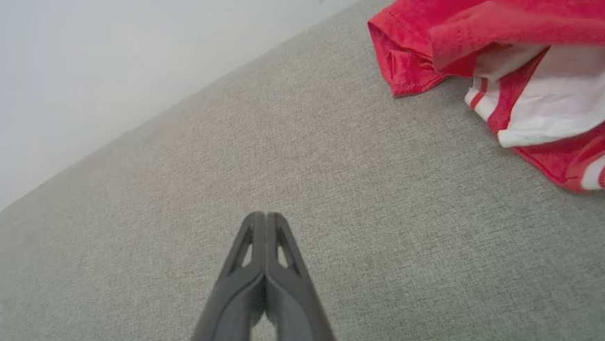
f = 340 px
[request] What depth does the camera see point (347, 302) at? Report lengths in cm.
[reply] 19.0 cm.
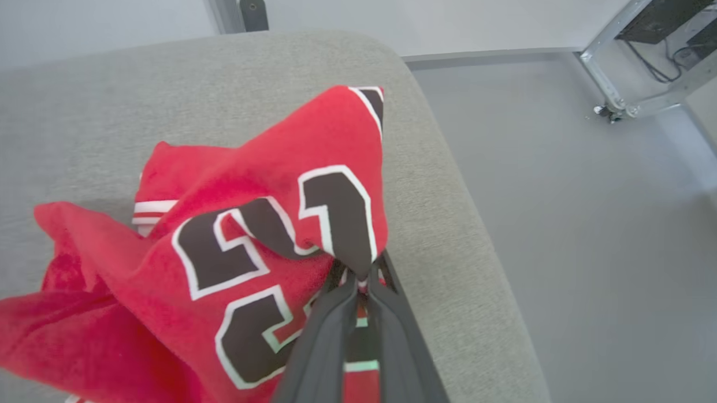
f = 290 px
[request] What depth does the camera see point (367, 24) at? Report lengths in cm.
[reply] 59.7 cm.
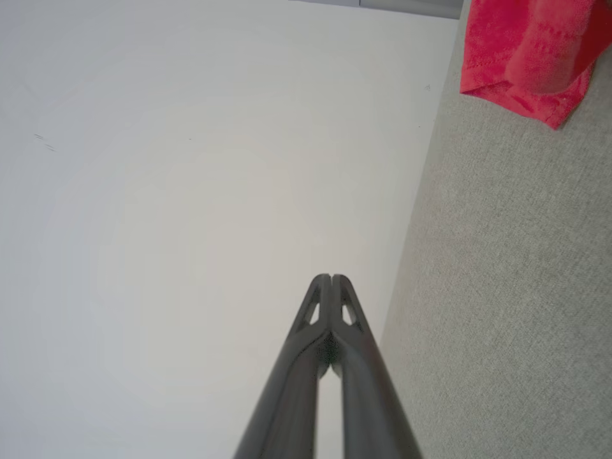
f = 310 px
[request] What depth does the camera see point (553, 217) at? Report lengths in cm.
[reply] 16.0 cm.
